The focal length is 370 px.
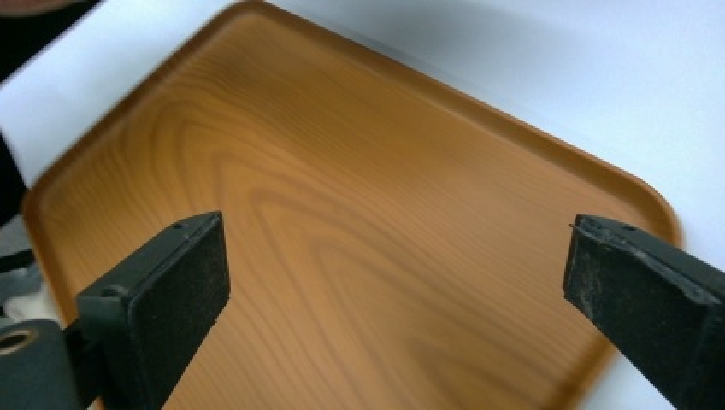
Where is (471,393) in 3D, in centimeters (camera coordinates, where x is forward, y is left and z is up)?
(15.8, -4.7, -8.1)

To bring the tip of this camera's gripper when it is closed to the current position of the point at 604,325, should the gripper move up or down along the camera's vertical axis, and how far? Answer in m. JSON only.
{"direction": "down", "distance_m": 0.020}

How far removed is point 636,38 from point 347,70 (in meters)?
0.18

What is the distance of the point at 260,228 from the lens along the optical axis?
22.8cm

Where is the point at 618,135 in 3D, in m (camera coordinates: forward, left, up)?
(0.191, -0.133, 0.036)

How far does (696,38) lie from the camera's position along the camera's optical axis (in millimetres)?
202

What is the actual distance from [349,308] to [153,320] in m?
0.13

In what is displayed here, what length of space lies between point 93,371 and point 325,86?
0.789ft

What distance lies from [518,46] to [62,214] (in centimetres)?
36.5

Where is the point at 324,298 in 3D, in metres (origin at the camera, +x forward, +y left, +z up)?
(0.197, 0.020, -0.050)

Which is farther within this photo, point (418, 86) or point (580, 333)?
point (418, 86)

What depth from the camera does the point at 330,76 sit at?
0.27 meters

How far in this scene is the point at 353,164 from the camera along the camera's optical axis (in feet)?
0.75

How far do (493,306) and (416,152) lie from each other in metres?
0.10

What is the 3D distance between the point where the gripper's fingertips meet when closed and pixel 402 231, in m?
0.09

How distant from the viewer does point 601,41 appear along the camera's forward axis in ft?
0.72

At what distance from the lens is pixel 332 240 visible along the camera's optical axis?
21.0 centimetres

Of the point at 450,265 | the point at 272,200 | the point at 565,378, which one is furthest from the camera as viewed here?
the point at 272,200

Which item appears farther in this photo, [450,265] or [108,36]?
[108,36]

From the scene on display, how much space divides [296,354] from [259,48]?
251 mm

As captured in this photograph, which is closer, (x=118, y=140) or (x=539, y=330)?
(x=539, y=330)

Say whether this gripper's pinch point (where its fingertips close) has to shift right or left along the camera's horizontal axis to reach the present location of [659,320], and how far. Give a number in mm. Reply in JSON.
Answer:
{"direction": "right", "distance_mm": 45}

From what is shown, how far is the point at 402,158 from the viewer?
0.725 ft

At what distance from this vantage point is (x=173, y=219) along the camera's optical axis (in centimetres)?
25.5

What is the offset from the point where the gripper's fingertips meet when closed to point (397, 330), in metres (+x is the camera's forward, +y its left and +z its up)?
(0.066, -0.008, -0.054)

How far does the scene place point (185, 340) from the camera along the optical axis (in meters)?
0.07

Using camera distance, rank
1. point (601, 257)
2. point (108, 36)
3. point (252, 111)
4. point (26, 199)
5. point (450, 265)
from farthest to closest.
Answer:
point (108, 36) → point (26, 199) → point (252, 111) → point (450, 265) → point (601, 257)
